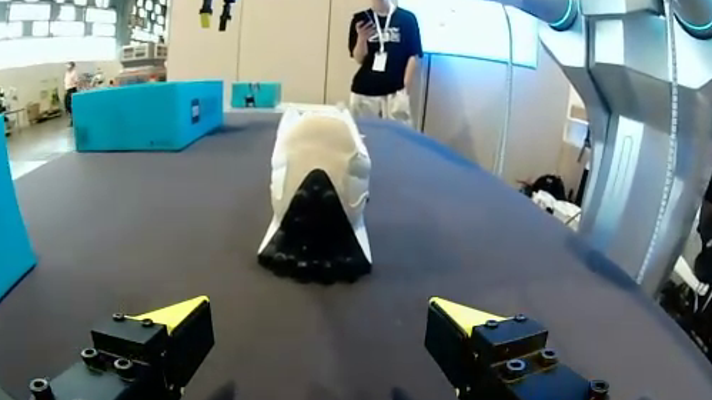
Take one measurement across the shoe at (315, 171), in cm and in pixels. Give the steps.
Actual size ≈ 13.1 cm
Edge pixels: (315, 107), (315, 282)
Size in the image = 282 − 107 = 175 px
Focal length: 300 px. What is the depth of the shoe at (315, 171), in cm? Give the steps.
Depth = focal length × actual size ÷ size in the image = 300 × 13.1 ÷ 175 = 22.5 cm
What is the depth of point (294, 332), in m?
0.176
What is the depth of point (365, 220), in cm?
33.4
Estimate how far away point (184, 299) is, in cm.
19.1
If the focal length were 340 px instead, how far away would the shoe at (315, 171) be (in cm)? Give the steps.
Depth = focal length × actual size ÷ size in the image = 340 × 13.1 ÷ 175 = 25.5 cm
